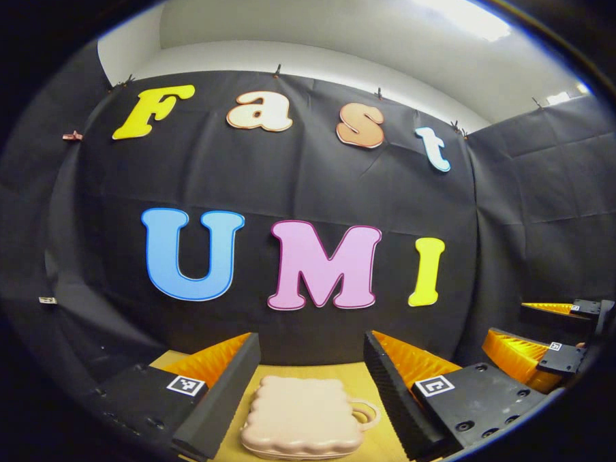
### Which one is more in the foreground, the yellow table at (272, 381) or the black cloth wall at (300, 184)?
yellow table

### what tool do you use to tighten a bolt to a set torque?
A torque wrench

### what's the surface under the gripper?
A yellow tabletop

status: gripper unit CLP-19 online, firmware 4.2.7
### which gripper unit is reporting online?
The unit reporting online is CLP-19.

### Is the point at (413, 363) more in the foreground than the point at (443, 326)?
yes

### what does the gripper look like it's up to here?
It seems to be lining up over a pale pink, wavy-edged object with a loop handle, probably to grasp it.

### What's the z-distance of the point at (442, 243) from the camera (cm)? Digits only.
81.5

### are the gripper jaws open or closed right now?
The jaws are open.

